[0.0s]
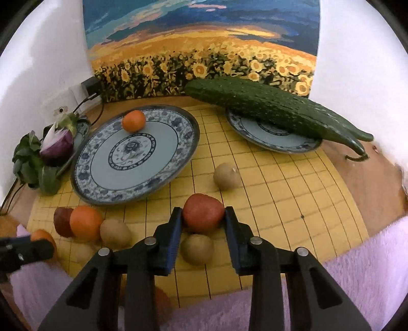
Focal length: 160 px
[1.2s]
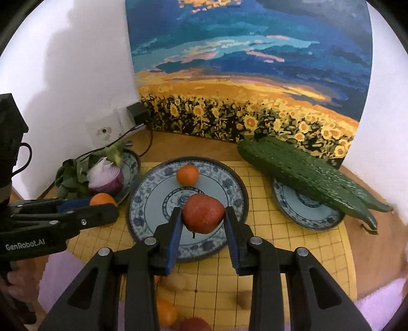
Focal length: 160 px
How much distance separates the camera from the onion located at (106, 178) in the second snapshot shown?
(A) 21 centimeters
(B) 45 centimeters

A

